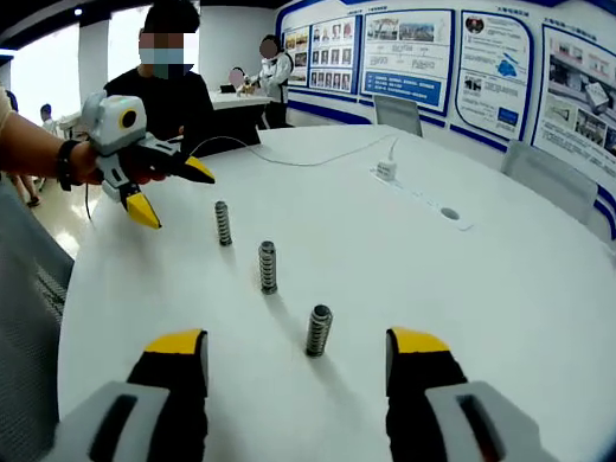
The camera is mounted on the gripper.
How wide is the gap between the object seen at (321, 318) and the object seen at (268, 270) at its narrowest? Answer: approximately 7 centimetres
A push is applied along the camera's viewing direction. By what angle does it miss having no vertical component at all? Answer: approximately 35°
